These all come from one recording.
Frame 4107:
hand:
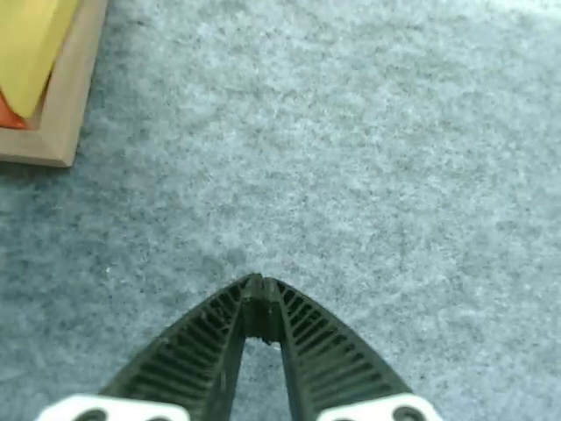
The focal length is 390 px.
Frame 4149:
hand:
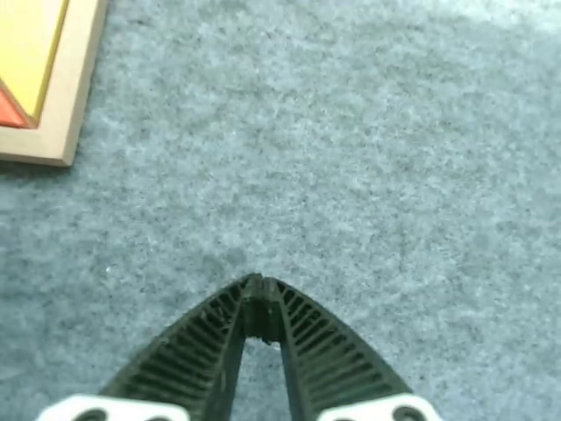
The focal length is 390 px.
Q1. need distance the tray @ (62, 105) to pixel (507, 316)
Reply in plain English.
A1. Measured point to point, the tray @ (62, 105) and pixel (507, 316) are 17.9 cm apart.

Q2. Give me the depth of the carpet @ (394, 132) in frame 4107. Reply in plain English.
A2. The camera sees the carpet @ (394, 132) in frame 4107 at a depth of 16.1 cm.

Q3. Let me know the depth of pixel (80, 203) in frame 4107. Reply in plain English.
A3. The distance from the camera to pixel (80, 203) in frame 4107 is 14.1 cm.

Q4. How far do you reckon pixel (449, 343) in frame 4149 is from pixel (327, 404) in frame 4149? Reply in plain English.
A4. Measured in 3D, the distance from pixel (449, 343) in frame 4149 to pixel (327, 404) in frame 4149 is 8.5 cm.

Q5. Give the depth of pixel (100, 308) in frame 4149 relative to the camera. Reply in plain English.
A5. The distance between the lens and pixel (100, 308) in frame 4149 is 13.4 cm.

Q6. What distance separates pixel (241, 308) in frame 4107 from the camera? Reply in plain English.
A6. Seen from the camera, pixel (241, 308) in frame 4107 lies at a depth of 10.9 cm.

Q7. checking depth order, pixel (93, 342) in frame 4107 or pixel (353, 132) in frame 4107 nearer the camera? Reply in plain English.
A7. Between pixel (353, 132) in frame 4107 and pixel (93, 342) in frame 4107, the nearer to the camera turns out to be pixel (93, 342) in frame 4107.

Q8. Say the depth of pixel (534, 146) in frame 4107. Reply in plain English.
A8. The distance between the lens and pixel (534, 146) in frame 4107 is 16.6 cm.

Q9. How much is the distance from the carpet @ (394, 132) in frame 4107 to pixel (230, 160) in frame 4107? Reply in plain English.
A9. Measured in 3D, the distance from the carpet @ (394, 132) in frame 4107 to pixel (230, 160) in frame 4107 is 6.7 cm.

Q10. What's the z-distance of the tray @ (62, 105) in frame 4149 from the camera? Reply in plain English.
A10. The range from the camera to the tray @ (62, 105) in frame 4149 is 13.9 cm.

